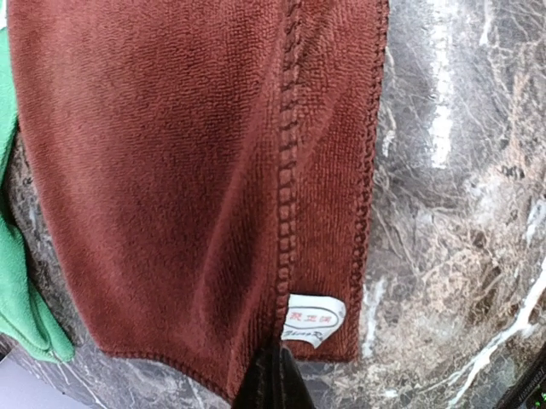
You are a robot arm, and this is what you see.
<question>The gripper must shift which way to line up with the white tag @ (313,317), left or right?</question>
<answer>right</answer>
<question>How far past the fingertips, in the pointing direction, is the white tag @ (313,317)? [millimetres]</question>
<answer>16 millimetres</answer>
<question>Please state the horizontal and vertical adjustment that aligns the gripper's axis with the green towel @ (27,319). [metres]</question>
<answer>0.17 metres to the left / 0.04 metres down</answer>
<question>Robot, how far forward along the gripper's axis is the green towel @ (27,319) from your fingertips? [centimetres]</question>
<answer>4 centimetres</answer>
